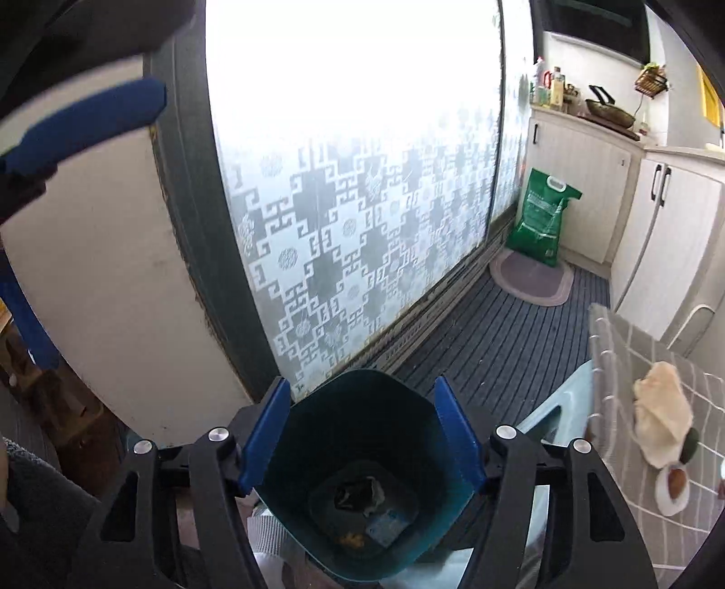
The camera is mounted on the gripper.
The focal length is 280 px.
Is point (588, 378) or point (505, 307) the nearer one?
point (588, 378)
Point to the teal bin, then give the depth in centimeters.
(363, 403), 38.8cm
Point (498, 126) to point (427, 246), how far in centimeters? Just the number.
54.0
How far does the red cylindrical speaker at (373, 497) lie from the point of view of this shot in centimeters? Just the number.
red cylindrical speaker not visible
